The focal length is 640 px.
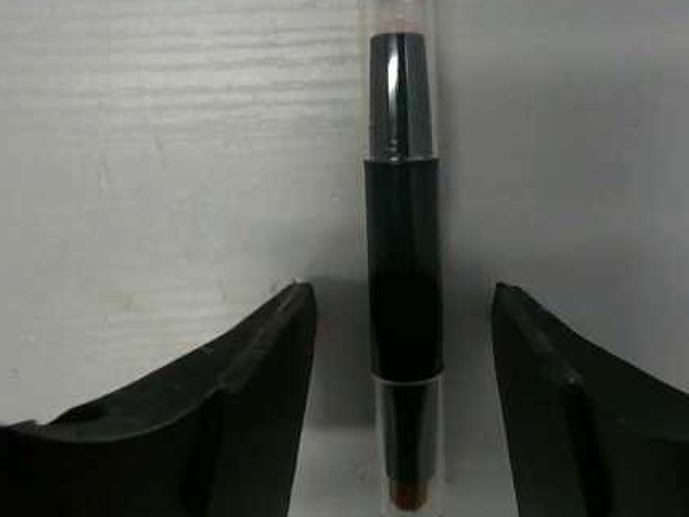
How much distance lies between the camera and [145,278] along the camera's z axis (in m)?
0.157

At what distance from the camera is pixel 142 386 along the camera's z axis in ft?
0.298

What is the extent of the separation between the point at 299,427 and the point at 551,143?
82mm

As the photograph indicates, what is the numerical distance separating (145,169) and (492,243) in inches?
3.25

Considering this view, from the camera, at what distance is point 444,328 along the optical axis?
151mm

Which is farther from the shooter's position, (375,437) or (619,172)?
(375,437)

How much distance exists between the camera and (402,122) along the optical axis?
0.130 m

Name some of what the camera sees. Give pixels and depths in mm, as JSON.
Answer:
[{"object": "black stick", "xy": [403, 246], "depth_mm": 134}]

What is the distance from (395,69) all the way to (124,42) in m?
0.063

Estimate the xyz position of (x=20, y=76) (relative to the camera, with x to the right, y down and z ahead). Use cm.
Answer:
(-7.5, -4.2, 14.9)

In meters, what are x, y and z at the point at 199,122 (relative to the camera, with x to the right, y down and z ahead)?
(-0.033, -0.031, 0.147)

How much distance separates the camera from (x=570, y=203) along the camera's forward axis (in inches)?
5.54

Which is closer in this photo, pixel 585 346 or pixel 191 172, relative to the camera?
pixel 585 346

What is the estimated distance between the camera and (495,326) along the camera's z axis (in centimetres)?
14.0

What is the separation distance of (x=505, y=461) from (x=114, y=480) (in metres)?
0.123

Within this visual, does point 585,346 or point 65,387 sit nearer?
point 585,346

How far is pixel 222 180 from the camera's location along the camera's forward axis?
149 millimetres

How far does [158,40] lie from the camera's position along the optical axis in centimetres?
14.4
